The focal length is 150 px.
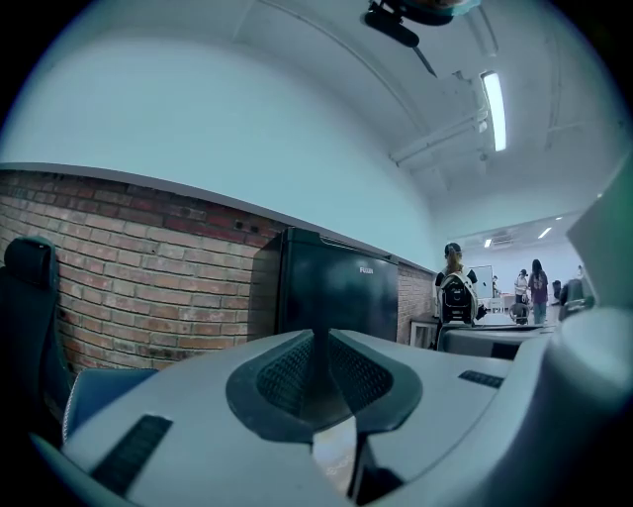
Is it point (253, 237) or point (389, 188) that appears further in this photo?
point (389, 188)

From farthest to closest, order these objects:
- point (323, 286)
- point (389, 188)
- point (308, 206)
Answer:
point (389, 188) → point (308, 206) → point (323, 286)

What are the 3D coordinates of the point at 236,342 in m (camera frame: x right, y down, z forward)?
(-0.362, 0.384, 0.564)

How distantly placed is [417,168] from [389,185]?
129.9 cm

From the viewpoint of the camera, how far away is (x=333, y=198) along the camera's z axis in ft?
2.878

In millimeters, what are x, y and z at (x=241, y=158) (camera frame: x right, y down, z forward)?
(-339, -432, 553)

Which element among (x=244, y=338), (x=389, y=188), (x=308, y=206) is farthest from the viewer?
(x=389, y=188)

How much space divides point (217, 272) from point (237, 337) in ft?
0.980

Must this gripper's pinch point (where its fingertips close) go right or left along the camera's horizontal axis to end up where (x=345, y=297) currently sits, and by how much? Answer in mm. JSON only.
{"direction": "right", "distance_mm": 55}

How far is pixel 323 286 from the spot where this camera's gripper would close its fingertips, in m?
0.196

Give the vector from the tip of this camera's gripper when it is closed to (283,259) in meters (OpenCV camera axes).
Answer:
(-0.076, -0.046, 0.177)

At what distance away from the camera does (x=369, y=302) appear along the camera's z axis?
1.232 ft

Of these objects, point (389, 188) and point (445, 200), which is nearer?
point (389, 188)

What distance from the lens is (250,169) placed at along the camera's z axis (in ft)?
1.896

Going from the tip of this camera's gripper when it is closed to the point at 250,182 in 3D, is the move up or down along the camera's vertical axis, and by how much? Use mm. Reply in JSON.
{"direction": "up", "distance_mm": 370}

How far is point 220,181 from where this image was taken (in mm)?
494

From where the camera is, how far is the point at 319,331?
0.287 metres

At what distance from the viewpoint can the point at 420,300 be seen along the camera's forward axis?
1914 mm

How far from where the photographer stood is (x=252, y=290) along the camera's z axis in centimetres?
50.6

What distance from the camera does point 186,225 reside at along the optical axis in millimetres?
507

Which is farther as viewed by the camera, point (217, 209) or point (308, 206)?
point (308, 206)

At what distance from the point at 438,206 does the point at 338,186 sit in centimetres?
291.8

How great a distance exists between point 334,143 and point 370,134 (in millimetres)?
894

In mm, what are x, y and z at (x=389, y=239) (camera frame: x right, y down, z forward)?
(631, -150, 1250)

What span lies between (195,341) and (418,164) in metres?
3.199

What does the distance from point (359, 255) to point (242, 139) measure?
2.454ft

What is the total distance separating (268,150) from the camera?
63.9 centimetres
